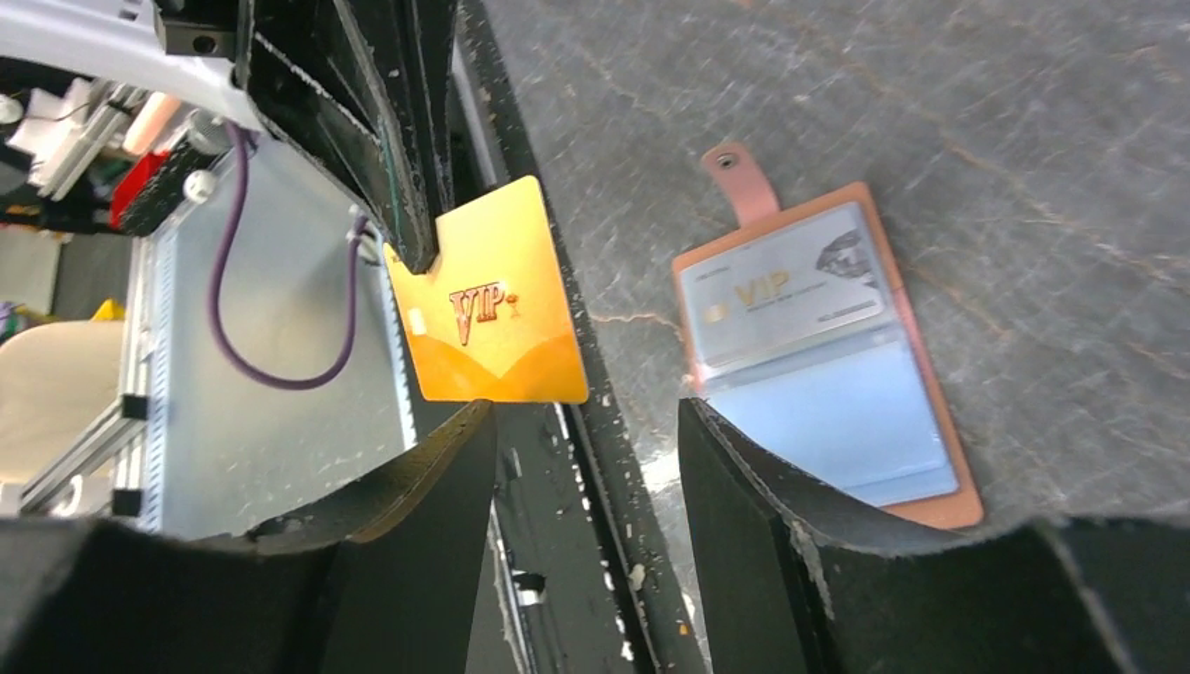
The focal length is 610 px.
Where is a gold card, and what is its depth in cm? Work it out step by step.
Location: (484, 308)
Opposite edges: (459, 207), (506, 402)
Span in pixels = sqrt((506 - 459)^2 + (402 - 207)^2) = 201 px
True span ≈ 5.3 cm
Depth = focal length * true span / span in pixels = 610 * 5.3 / 201 = 16.1 cm
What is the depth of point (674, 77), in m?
0.37
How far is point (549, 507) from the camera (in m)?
0.34
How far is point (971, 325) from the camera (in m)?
0.25
